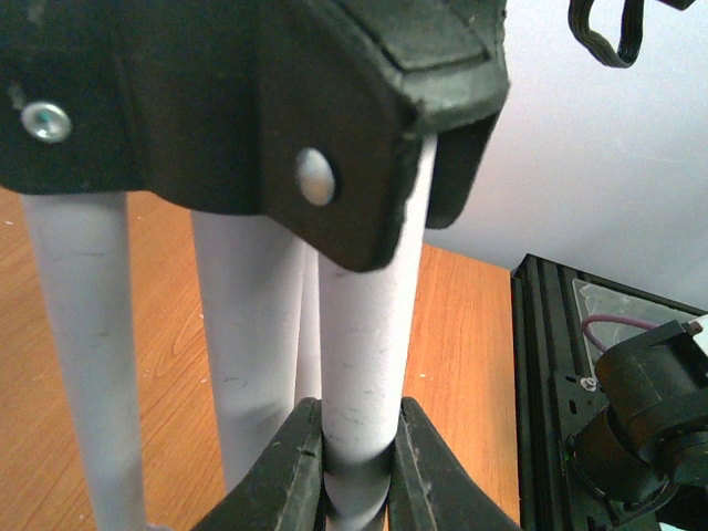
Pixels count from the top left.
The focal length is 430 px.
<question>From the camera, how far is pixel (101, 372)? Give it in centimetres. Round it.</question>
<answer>It's roughly 8 centimeters from the lens.</answer>
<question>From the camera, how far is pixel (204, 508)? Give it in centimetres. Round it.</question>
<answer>It's roughly 30 centimeters from the lens.</answer>
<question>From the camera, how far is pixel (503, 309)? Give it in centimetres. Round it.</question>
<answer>It's roughly 52 centimeters from the lens.</answer>
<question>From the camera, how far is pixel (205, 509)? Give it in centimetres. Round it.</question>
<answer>It's roughly 30 centimeters from the lens.</answer>
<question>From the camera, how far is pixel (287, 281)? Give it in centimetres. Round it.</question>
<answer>It's roughly 7 centimeters from the lens.</answer>
